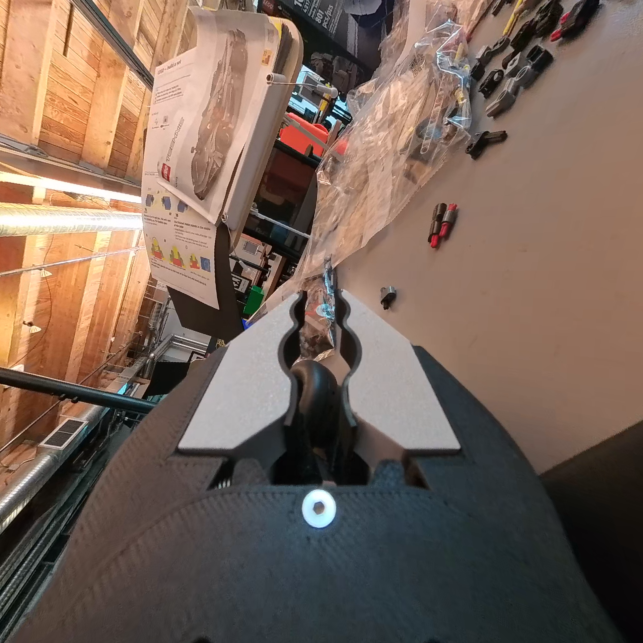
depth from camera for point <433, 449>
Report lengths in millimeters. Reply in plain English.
In camera coordinates, point <433, 449> has a depth of 63 mm.

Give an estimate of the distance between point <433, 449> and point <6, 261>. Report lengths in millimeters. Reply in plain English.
Measured in 3D, the distance from point <433, 449> to point <6, 261> is 4533 mm.

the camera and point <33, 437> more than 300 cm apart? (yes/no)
yes

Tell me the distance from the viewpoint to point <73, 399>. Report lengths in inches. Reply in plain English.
Seen from the camera, point <73, 399> lies at a depth of 35 in.

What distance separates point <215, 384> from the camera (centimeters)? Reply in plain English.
Looking through the camera, point <215, 384> is about 8 cm away.

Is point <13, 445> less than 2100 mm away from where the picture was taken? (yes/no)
no

